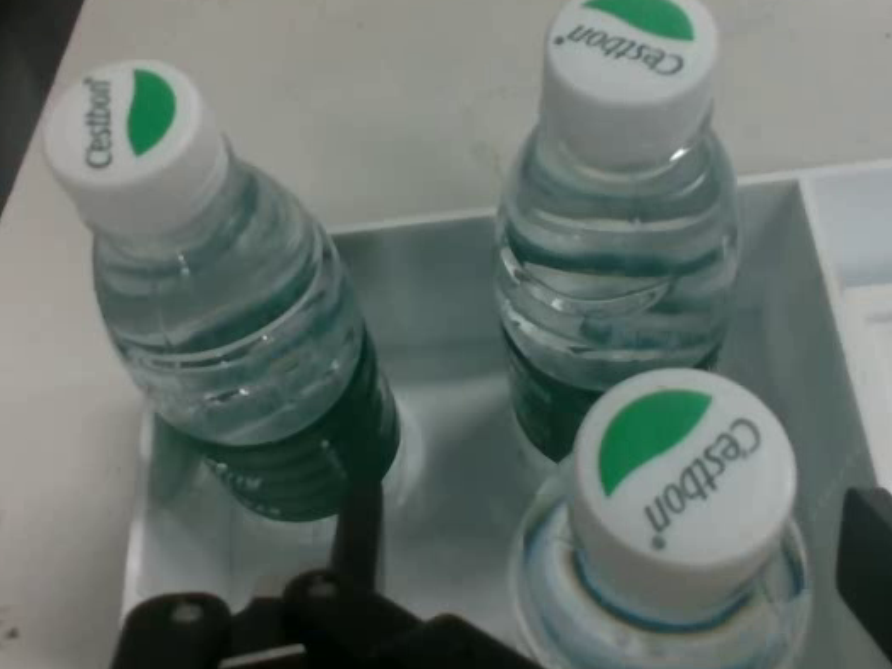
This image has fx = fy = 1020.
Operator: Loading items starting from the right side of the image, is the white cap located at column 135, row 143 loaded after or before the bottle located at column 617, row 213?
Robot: After
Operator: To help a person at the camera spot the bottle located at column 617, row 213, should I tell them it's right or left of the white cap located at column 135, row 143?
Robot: Right
